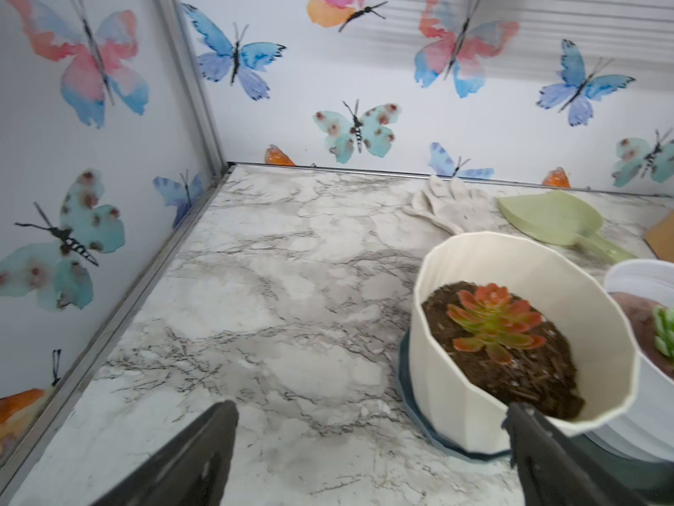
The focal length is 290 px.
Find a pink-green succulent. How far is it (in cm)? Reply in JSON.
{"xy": [496, 318], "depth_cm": 20.4}
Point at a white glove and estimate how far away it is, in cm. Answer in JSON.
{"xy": [456, 208], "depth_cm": 45.8}
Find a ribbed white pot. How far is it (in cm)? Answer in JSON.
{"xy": [482, 257], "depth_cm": 25.2}
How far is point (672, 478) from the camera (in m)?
0.23
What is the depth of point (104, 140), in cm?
34.8
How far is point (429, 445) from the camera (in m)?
0.24
